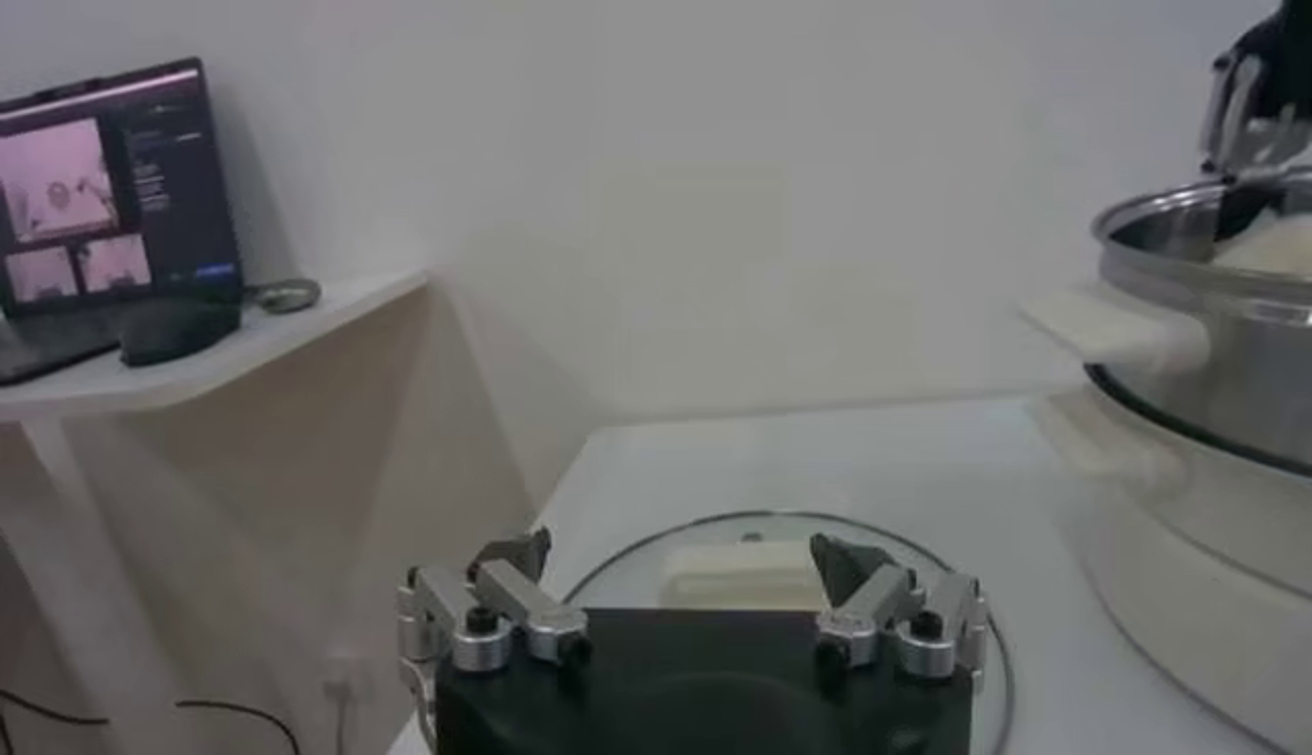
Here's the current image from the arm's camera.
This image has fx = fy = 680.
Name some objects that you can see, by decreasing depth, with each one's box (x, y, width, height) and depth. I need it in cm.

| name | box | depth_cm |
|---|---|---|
| black laptop | [0, 59, 242, 327] | 76.3 |
| black computer mouse | [119, 300, 121, 67] | 52.6 |
| white shelf | [0, 271, 426, 152] | 49.8 |
| white electric steamer pot | [1025, 170, 287, 583] | 28.8 |

